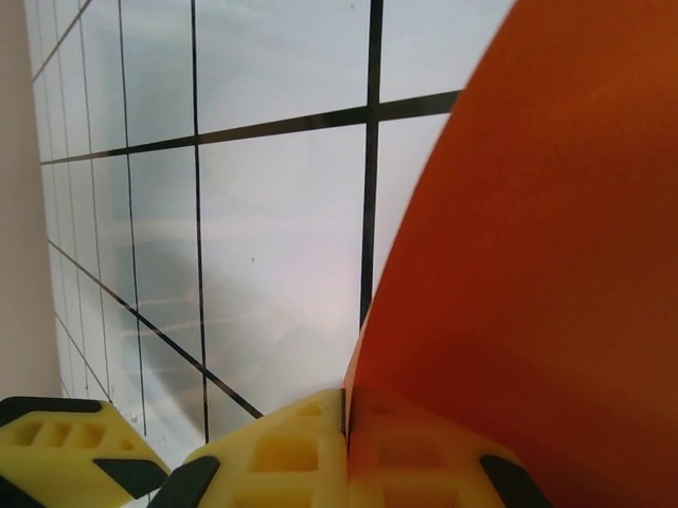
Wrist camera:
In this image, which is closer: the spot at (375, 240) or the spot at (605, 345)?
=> The spot at (605, 345)
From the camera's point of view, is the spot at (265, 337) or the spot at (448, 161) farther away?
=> The spot at (265, 337)
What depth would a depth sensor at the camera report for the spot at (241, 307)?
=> 6 inches
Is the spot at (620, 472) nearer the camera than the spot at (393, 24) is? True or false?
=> True
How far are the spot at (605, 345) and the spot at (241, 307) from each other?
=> 5 inches
